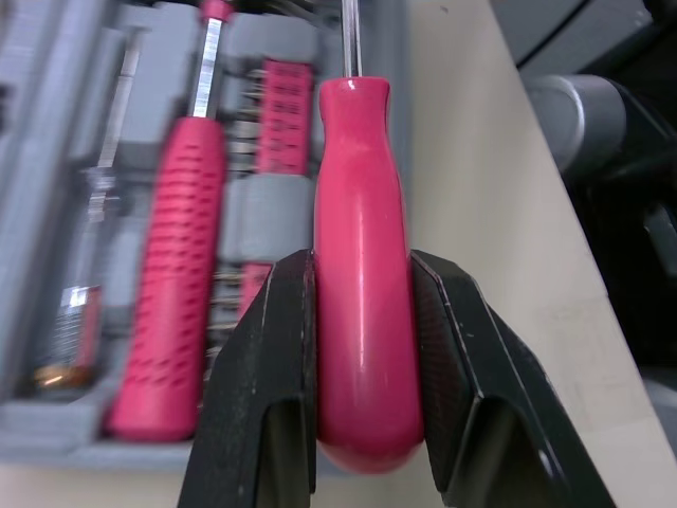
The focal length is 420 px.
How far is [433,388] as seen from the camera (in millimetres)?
70

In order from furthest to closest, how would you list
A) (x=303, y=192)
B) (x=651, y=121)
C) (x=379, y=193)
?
(x=651, y=121)
(x=303, y=192)
(x=379, y=193)

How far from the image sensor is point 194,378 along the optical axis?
0.118 meters

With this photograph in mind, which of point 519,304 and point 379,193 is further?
point 519,304

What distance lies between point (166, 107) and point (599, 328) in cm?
17.7

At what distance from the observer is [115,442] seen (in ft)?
0.359

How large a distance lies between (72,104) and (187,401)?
0.335 ft

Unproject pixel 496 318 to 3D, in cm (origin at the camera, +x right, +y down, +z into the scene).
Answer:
(2.5, 1.0, 6.7)

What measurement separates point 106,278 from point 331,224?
0.080 meters

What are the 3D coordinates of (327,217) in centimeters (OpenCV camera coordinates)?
(-0.3, -0.8, 9.2)

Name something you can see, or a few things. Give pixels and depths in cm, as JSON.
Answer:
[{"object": "screwdriver", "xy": [360, 319], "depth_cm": 7.8}]

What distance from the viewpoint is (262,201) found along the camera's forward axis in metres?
0.134

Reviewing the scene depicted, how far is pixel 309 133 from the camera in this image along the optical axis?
14.5 centimetres

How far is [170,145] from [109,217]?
3.1cm

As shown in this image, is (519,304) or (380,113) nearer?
(380,113)

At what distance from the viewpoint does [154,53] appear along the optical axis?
0.146 meters

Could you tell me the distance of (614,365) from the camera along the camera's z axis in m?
0.153

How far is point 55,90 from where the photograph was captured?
0.134 meters
